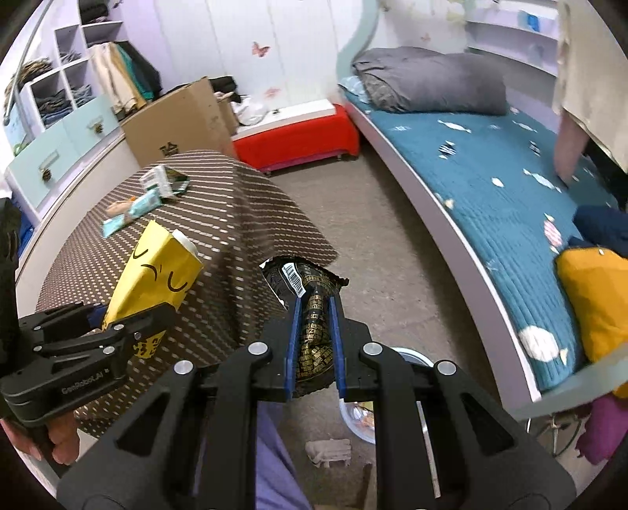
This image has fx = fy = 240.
what depth is pixel x=232, y=282 at
Give it in centimeters. Use a full sentence.
Answer: The camera is separated from pixel x=232, y=282 by 25.2 centimeters.
Give me the range from the camera to pixel x=338, y=205. Give it in centimeters. Use a full sentence.
Answer: The depth of pixel x=338, y=205 is 131.0 centimeters.
Out of pixel x=183, y=64 and pixel x=412, y=176, which one is the farther away? Use a full sentence.
Answer: Comparing pixel x=183, y=64 with pixel x=412, y=176, the object at greater depth is pixel x=183, y=64.
So how far away from us is pixel x=260, y=70 in this picture (centimeters)? Use a full sentence.
Answer: The depth of pixel x=260, y=70 is 134.0 centimeters.
the camera and pixel x=405, y=346 more than 100 centimeters apart?
Answer: no
Find the real distance, not the image one, between pixel x=260, y=70 and pixel x=405, y=346. Give it in centimeters. Use a full sentence.
Answer: The direct distance between pixel x=260, y=70 and pixel x=405, y=346 works out to 180.2 centimeters.
Report the point-to-point distance between pixel x=412, y=176 and pixel x=183, y=64. Give it in centimeters. Use a full sentence.
Answer: Pixel x=183, y=64 lies at a distance from pixel x=412, y=176 of about 166.8 centimeters.
